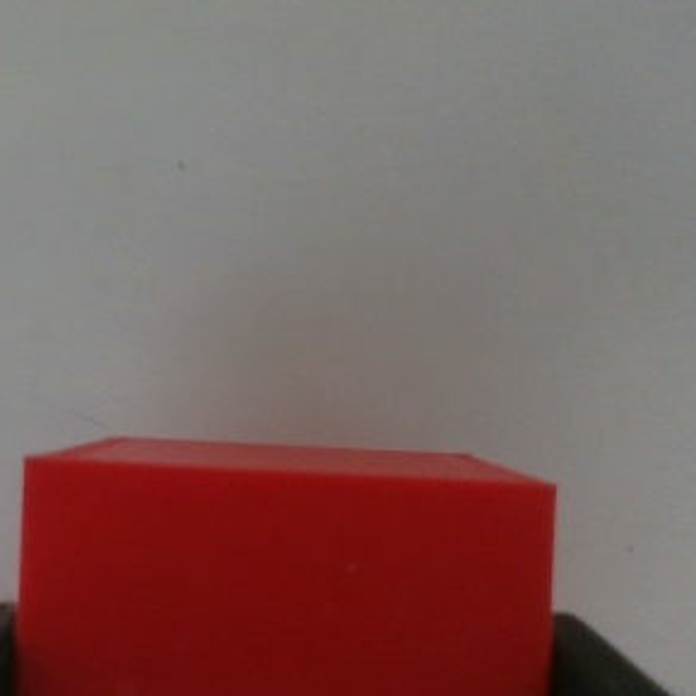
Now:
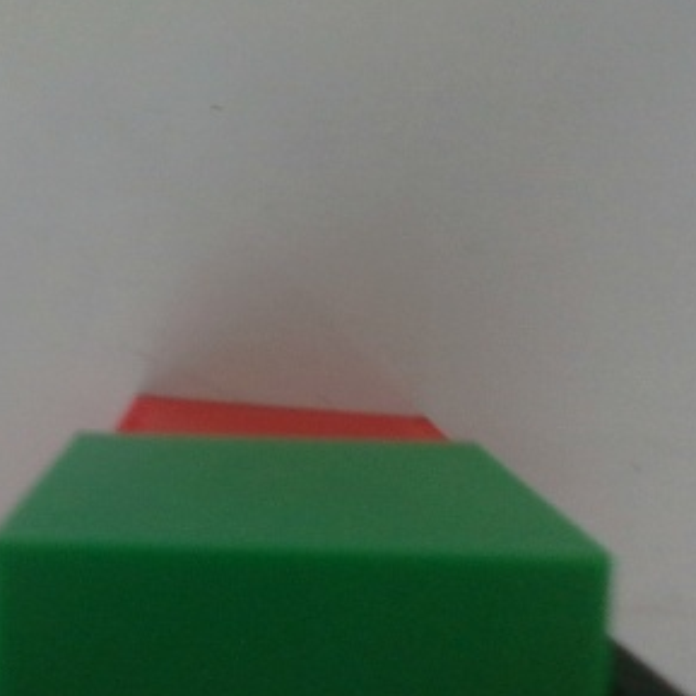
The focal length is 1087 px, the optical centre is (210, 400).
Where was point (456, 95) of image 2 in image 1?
[428, 152]
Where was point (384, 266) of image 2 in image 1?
[354, 329]
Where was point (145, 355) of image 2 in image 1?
[99, 422]
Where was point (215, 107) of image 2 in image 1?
[176, 163]
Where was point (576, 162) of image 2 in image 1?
[556, 222]
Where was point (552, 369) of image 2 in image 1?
[537, 442]
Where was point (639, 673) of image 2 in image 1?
on the gripper
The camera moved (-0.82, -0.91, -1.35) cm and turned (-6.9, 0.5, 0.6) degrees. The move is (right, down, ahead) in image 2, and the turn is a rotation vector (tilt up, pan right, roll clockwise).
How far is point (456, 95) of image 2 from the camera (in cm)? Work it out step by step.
Same point in image 1: (428, 152)
Lens distortion: small
Corrected for the turn = (428, 152) rotated by (6.9, -0.5, -0.6) degrees = (422, 8)
Shift in y = 8 - 95 = -87 px
Pixels from centre = 8 - 400 = -392 px
Depth = (focal length * move down - pixels from centre * move ahead) / shift = (1087 * (-0.91) - (-392) * (-1.35)) / (-87) = (-989.17 - 529.2) / (-87) = -1518.37 / (-87) = 17.5 cm
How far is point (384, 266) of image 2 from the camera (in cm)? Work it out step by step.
Same point in image 1: (354, 329)
Lens distortion: small
Corrected for the turn = (354, 329) rotated by (6.9, -0.5, -0.6) degrees = (345, 195)
Shift in y = 195 - 266 = -71 px
Pixels from centre = 195 - 400 = -205 px
Depth = (focal length * move down - pixels from centre * move ahead) / shift = (1087 * (-0.91) - (-205) * (-1.35)) / (-71) = (-989.17 - 276.75) / (-71) = -1265.92 / (-71) = 17.8 cm
